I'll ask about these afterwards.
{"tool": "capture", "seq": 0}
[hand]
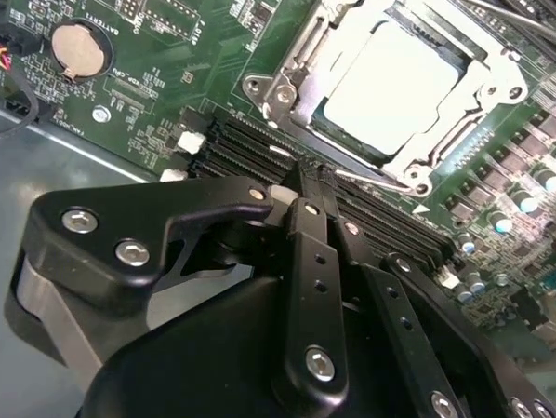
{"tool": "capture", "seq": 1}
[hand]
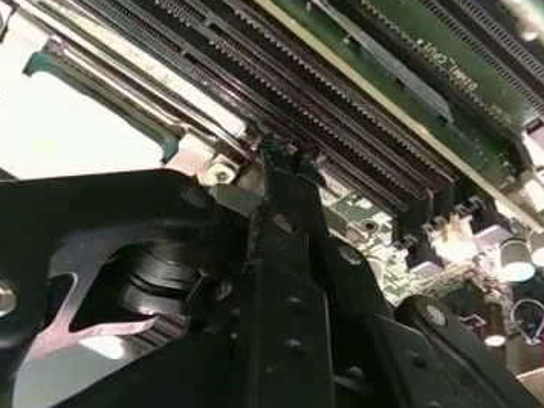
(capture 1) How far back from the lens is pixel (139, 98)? about 15.1 centimetres
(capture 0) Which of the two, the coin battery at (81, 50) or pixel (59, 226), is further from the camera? the coin battery at (81, 50)
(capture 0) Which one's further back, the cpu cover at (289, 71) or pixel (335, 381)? the cpu cover at (289, 71)
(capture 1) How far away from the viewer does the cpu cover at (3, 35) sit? about 14.0 centimetres
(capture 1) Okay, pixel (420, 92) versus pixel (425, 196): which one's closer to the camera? pixel (420, 92)
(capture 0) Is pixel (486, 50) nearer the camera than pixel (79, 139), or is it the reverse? pixel (486, 50)
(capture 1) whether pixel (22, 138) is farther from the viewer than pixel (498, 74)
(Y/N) Y
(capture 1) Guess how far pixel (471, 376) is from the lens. about 10.5 centimetres
